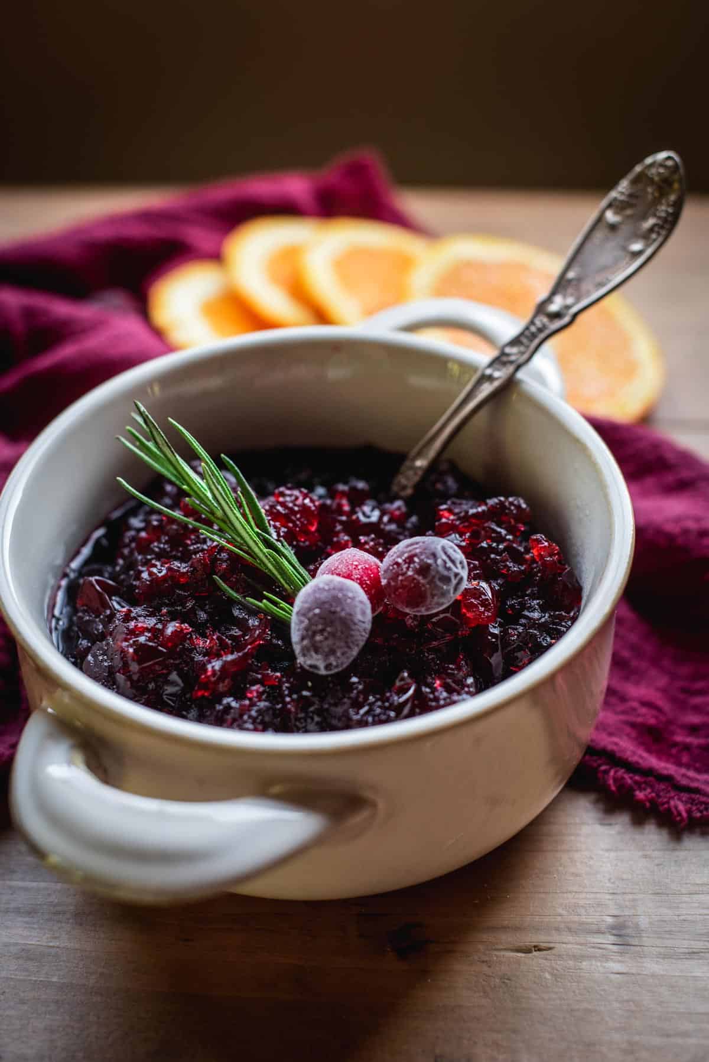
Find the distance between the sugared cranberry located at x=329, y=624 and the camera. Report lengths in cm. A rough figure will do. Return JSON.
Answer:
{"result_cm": 28}
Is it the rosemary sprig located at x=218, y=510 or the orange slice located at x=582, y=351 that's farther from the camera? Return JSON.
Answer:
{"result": "orange slice"}
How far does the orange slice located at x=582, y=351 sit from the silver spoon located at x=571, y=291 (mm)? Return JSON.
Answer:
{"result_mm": 100}
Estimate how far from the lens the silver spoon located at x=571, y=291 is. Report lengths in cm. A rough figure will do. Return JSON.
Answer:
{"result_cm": 34}
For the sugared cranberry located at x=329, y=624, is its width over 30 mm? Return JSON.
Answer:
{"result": false}
